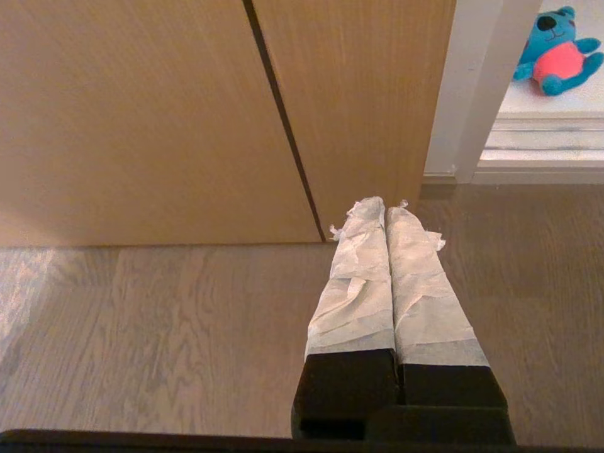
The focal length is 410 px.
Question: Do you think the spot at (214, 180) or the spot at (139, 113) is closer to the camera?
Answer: The spot at (139, 113)

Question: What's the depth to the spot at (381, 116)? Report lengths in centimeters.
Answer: 42.2cm

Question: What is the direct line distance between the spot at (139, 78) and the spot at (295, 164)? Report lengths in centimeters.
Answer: 19.6cm

